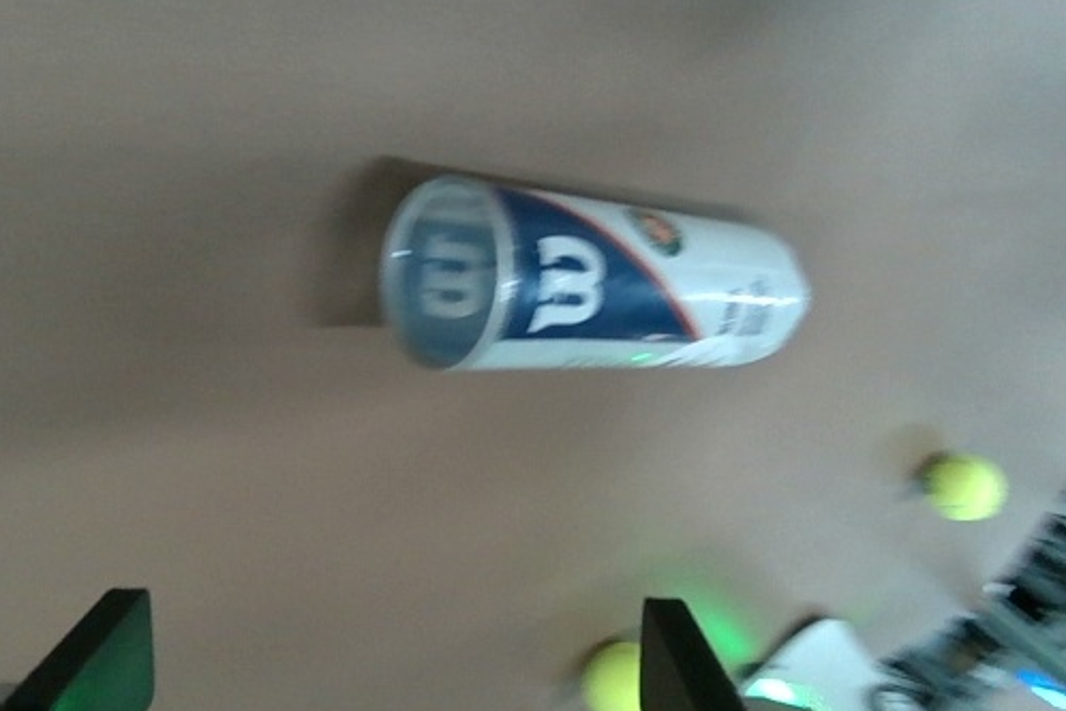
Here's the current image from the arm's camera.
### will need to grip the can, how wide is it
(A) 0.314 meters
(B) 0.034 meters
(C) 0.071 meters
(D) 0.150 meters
C

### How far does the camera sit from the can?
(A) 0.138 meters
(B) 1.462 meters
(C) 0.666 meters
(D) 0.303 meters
D

